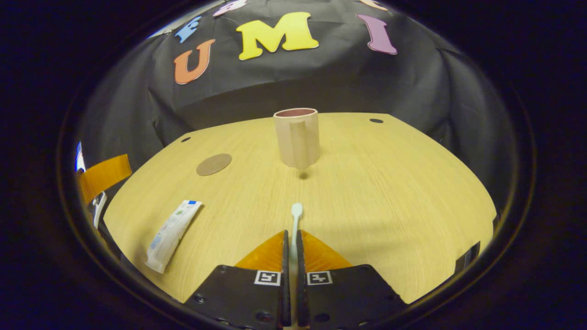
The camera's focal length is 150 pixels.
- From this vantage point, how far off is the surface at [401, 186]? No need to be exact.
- 20 centimeters
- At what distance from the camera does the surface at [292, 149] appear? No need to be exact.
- 25 centimeters
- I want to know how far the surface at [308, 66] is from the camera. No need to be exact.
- 46 centimeters
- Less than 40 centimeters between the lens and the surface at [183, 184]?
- yes
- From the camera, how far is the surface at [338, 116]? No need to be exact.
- 56 centimeters
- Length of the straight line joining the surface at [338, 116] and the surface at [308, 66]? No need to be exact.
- 28 centimeters
